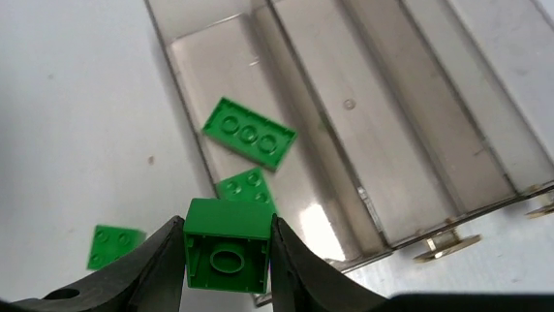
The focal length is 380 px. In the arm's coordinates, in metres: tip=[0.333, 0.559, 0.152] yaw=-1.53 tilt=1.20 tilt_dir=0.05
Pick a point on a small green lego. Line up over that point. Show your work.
Small green lego: pixel (226, 232)
Where the gripper would land: (228, 226)
Error right in the picture ~ 0.001 m
Error up in the picture ~ -0.005 m
Picture right, in the arm's axes = (cos(yaw), sin(yaw)) = (cos(-1.53), sin(-1.53)) = (0.041, -0.999)
Picture up, in the arm's axes = (-sin(yaw), cos(yaw)) = (0.999, 0.041)
Move = error right * picture right + error up * picture up = 0.001 * (0.041, -0.999) + (-0.005) * (0.999, 0.041) = (-0.005, -0.001) m
New position = tip + move = (0.333, 0.559) + (-0.005, -0.001) = (0.328, 0.558) m
Distance to move = sqrt((-0.005)**2 + (-0.001)**2) = 0.005 m
Lined up already (within 0.02 m)? 0.005 < 0.02, so yes
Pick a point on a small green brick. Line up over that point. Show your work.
Small green brick: pixel (249, 134)
Where the gripper would land: (228, 226)
Error right in the picture ~ 0.005 m
Error up in the picture ~ 0.093 m
Picture right, in the arm's axes = (cos(yaw), sin(yaw)) = (cos(-1.53), sin(-1.53)) = (0.041, -0.999)
Picture up, in the arm's axes = (-sin(yaw), cos(yaw)) = (0.999, 0.041)
Move = error right * picture right + error up * picture up = 0.005 * (0.041, -0.999) + 0.093 * (0.999, 0.041) = (0.093, -0.001) m
New position = tip + move = (0.333, 0.559) + (0.093, -0.001) = (0.426, 0.558) m
Distance to move = sqrt(0.093**2 + (-0.001)**2) = 0.093 m
Lined up already (within 0.02 m)? 0.093 >= 0.02, so no
